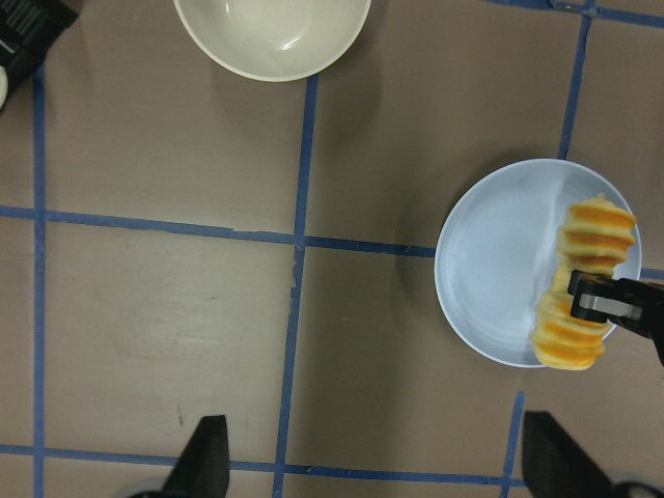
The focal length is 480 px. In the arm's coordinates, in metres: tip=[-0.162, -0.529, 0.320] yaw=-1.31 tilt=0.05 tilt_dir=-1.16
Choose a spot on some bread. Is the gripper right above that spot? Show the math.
Bread: pixel (596, 238)
Going straight down, the gripper lands at: (333, 276)
Error right in the picture ≈ 0.200 m
Error up in the picture ≈ 0.040 m
Picture right, in the arm's axes = (cos(yaw), sin(yaw)) = (cos(-1.31), sin(-1.31)) = (0.258, -0.966)
Picture up, in the arm's axes = (-sin(yaw), cos(yaw)) = (0.966, 0.258)
Move = error right · picture right + error up · picture up = 0.200 · (0.258, -0.966) + 0.040 · (0.966, 0.258) = (0.090, -0.183) m
New position = tip + move = (-0.162, -0.529) + (0.090, -0.183) = (-0.072, -0.712) m
Length of the move = √(0.090² + (-0.183)²) = 0.204 m
Lined up (within 0.02 m)? 0.204 ≥ 0.02, so no
